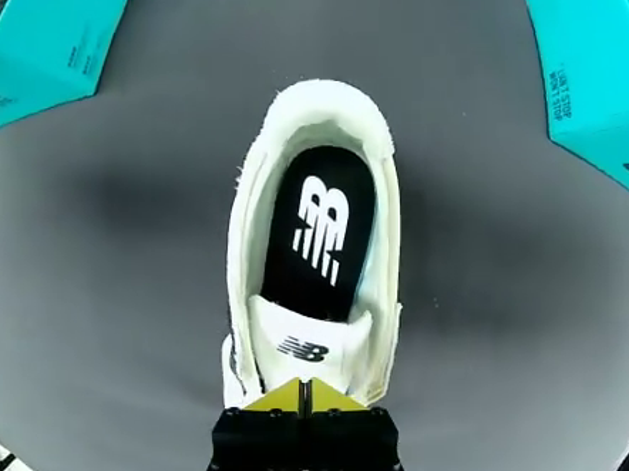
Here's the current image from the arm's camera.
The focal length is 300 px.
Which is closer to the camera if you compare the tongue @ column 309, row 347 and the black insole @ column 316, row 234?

tongue

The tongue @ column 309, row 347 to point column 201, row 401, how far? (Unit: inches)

7.2

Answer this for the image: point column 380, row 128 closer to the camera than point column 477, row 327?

Yes

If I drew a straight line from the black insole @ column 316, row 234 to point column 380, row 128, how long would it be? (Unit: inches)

3.2

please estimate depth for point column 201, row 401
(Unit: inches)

8.9

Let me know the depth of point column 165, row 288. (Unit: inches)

8.5

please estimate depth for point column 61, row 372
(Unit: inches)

8.9

